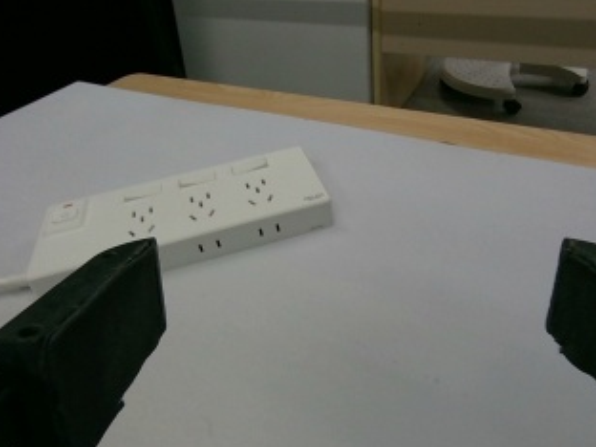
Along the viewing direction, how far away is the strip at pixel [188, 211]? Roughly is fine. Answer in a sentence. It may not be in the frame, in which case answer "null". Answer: I'd estimate 0.31 metres.
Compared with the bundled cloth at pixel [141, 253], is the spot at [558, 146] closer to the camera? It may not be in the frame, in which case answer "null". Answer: null
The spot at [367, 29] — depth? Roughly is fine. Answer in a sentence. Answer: The camera is 1.39 metres from the spot at [367, 29].
